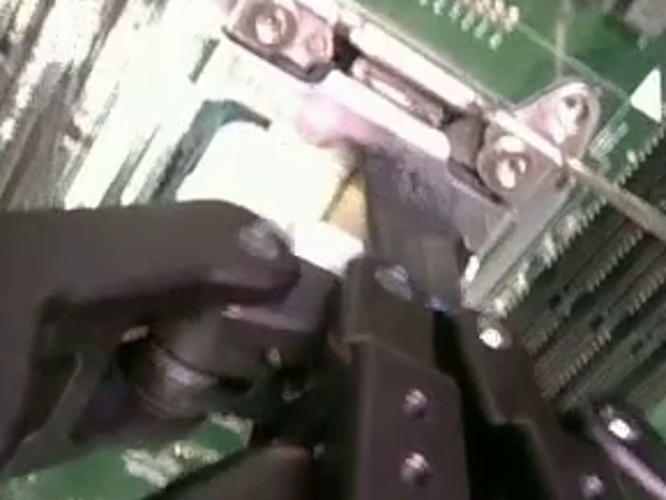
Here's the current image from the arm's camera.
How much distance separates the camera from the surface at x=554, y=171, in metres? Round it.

0.16

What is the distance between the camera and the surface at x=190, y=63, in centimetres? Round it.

15

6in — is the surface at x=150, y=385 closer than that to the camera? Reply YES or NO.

YES

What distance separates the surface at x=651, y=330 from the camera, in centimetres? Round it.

18

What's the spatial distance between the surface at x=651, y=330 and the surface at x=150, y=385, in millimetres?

108

